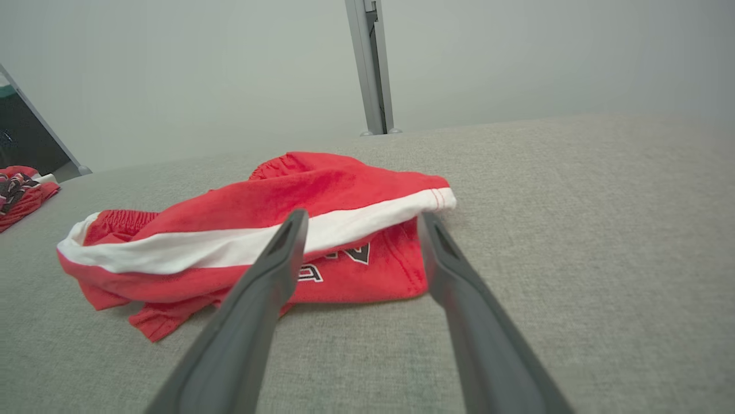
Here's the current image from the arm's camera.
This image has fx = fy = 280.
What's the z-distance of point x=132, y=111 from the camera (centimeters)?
74.6 centimeters
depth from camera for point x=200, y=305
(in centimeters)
17.5 centimeters
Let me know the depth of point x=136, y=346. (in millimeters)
177 millimeters
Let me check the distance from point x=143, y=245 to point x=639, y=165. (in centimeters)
37.9 centimeters
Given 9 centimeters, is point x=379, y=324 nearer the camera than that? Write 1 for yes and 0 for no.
0
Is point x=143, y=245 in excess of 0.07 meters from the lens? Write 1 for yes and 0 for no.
1
